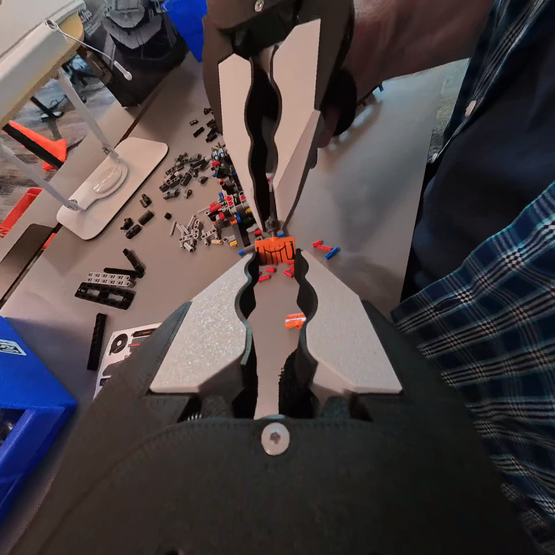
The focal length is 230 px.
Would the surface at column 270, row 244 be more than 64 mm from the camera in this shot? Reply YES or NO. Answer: YES
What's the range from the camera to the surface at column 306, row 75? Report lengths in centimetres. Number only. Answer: 11.9
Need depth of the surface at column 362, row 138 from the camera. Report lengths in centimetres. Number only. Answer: 29.7
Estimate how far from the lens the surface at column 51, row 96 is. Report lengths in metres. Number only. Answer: 3.461
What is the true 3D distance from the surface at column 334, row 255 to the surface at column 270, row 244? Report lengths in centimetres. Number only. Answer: 12.0
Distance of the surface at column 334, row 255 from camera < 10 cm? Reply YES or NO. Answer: NO
